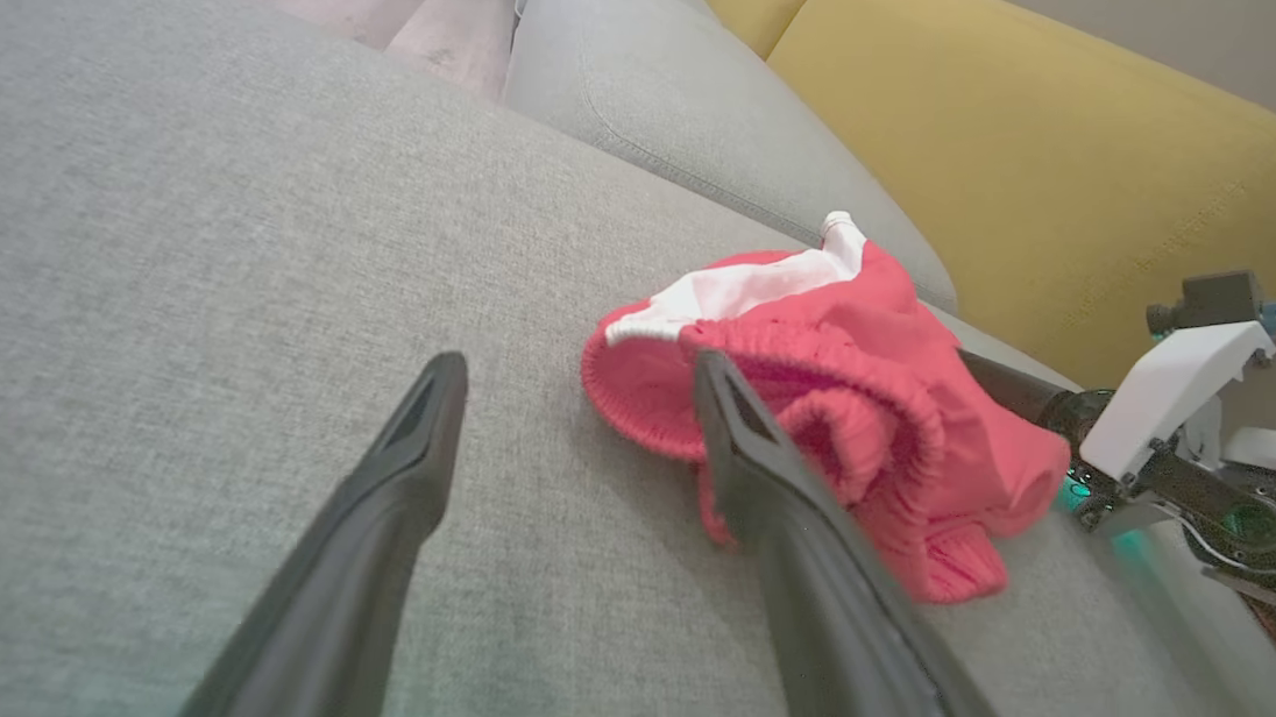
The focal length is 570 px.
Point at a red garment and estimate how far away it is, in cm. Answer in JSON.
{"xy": [894, 441], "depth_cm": 13.1}
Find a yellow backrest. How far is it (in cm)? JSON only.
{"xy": [1091, 179], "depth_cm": 65.3}
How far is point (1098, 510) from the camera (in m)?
0.261
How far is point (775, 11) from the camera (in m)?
1.519
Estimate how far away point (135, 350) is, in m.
0.122
